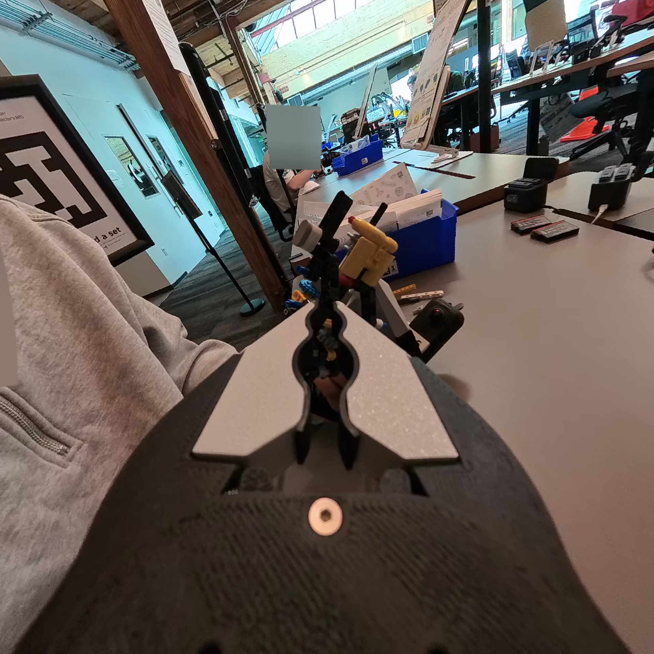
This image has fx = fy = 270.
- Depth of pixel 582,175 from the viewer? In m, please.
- about 0.644m
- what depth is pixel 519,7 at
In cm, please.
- about 443.9cm
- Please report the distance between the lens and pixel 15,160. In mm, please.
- about 459mm
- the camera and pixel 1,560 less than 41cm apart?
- yes
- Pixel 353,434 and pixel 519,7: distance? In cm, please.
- about 746.5cm
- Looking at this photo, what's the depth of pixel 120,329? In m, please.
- about 0.278m
